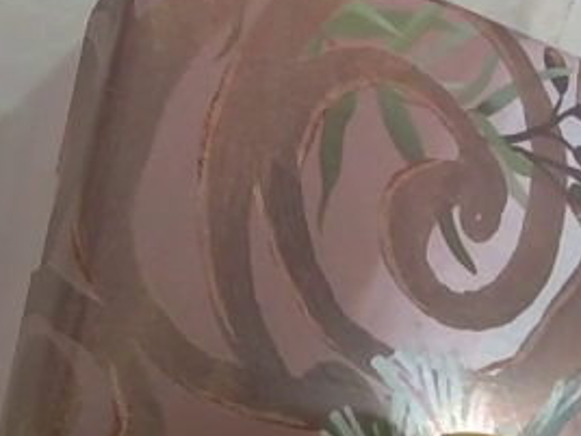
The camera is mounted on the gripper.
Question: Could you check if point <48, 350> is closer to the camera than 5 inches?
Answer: Yes

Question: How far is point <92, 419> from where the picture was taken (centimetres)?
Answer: 7.5 centimetres.

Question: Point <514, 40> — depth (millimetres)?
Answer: 108 millimetres or so.

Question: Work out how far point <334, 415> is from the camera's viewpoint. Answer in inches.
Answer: Around 3.4 inches.

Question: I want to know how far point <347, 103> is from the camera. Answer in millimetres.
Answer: That's 93 millimetres.

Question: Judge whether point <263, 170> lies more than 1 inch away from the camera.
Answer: Yes

